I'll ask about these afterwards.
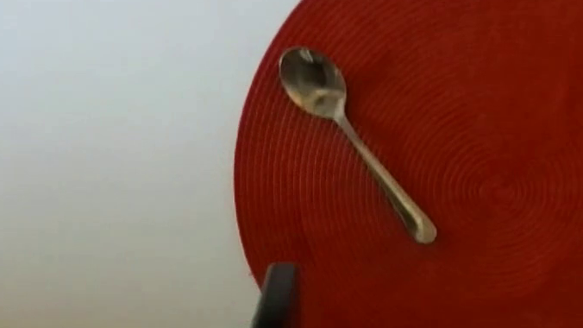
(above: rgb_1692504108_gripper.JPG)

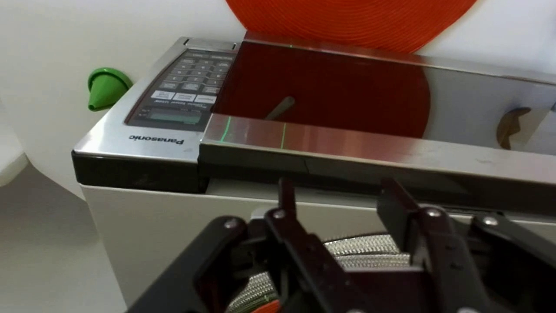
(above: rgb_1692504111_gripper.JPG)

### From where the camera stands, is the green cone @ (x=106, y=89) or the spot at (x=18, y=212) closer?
the green cone @ (x=106, y=89)

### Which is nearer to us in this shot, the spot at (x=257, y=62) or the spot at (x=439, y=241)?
the spot at (x=439, y=241)

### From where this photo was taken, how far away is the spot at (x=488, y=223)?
11.6 centimeters

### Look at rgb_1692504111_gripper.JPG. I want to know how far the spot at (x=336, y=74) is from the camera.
36.8 centimeters

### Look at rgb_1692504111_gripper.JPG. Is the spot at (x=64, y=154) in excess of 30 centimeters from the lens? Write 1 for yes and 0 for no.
1

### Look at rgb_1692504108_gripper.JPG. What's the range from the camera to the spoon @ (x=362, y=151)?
43.5 centimeters

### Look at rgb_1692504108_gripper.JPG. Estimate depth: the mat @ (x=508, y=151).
42.3 centimeters

